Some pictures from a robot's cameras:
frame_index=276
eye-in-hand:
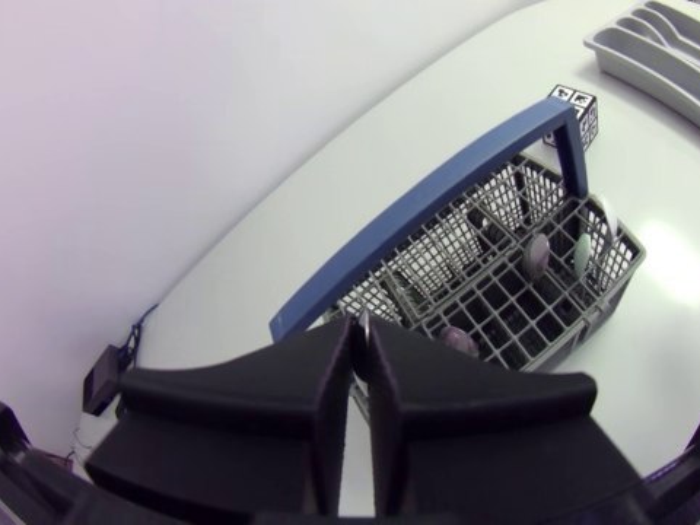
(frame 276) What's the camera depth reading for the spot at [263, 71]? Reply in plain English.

Close to 49.9 cm.

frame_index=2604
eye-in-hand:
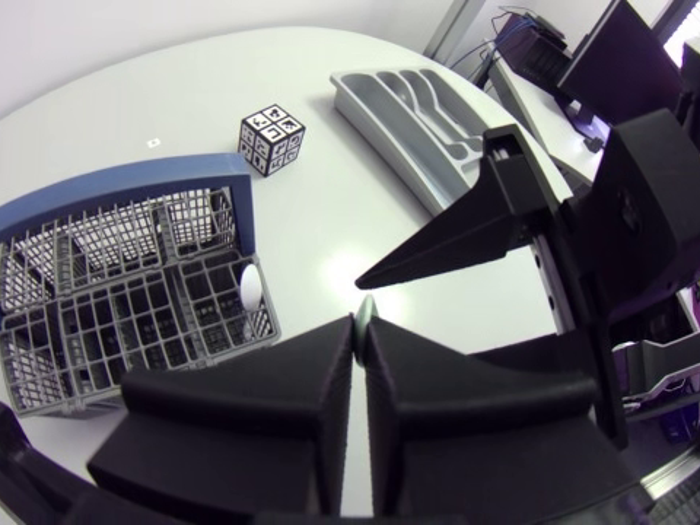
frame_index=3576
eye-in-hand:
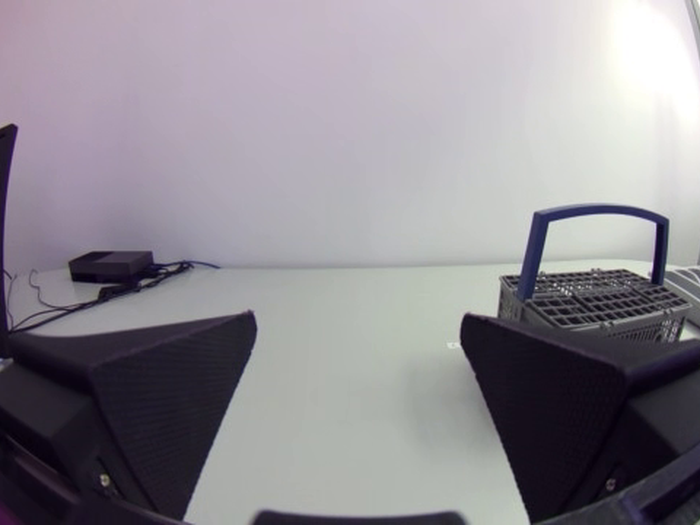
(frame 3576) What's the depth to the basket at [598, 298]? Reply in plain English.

The basket at [598, 298] sits about 28.0 cm away.

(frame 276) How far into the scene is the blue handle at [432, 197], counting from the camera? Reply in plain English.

Close to 14.2 cm.

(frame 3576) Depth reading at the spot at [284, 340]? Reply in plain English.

47.4 cm, roughly.

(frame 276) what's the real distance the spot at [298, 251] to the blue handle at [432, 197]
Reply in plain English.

About 39.7 cm.

